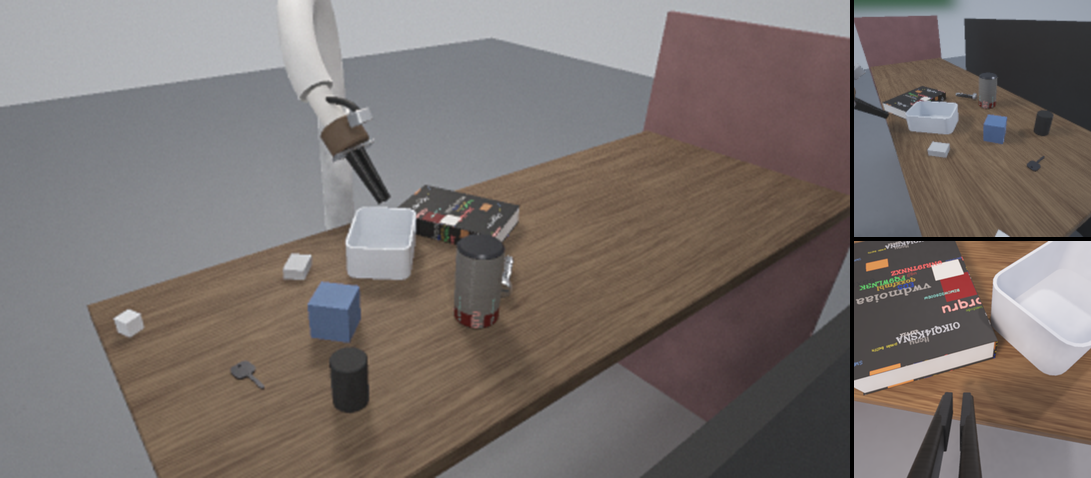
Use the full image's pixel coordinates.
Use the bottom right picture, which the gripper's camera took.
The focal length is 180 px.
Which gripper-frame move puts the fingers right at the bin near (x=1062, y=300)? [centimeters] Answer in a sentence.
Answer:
Expressed in the hand's own frame, the displacement to the bin near (x=1062, y=300) is 12.1 cm right, 7.8 cm up and 10.5 cm forward.
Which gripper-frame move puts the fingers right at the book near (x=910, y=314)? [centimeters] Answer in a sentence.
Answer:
Expressed in the hand's own frame, the displacement to the book near (x=910, y=314) is 5.0 cm left, 6.5 cm up and 5.8 cm forward.
